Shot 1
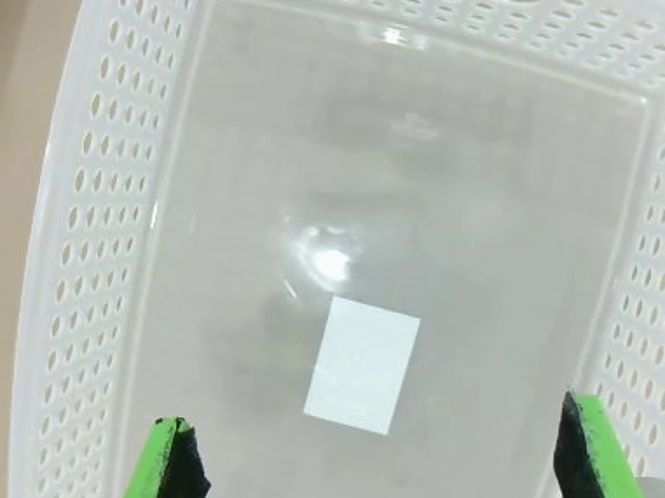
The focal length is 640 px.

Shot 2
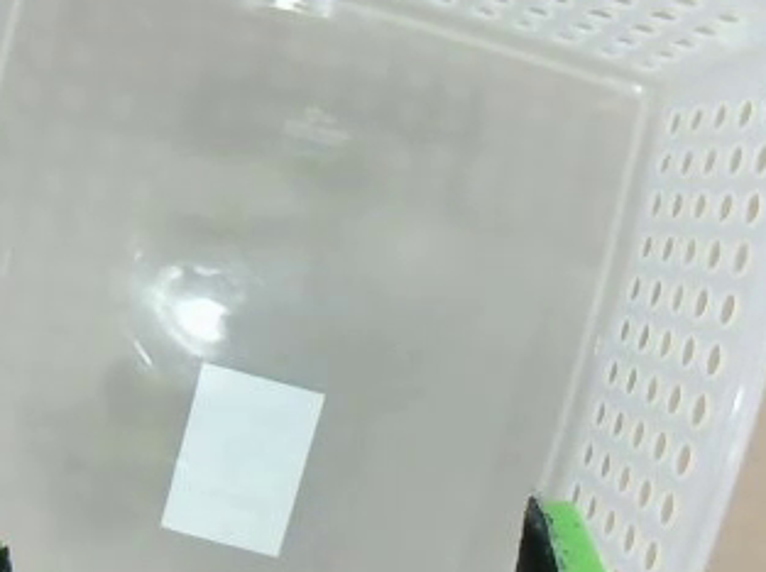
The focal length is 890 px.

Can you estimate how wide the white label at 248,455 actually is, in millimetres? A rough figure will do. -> 36
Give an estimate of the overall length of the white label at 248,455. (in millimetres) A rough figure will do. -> 51
